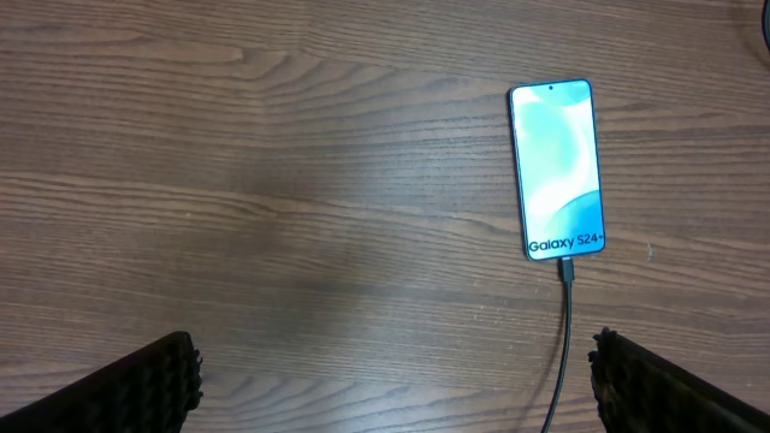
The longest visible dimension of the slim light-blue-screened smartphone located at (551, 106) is 6.1 in.
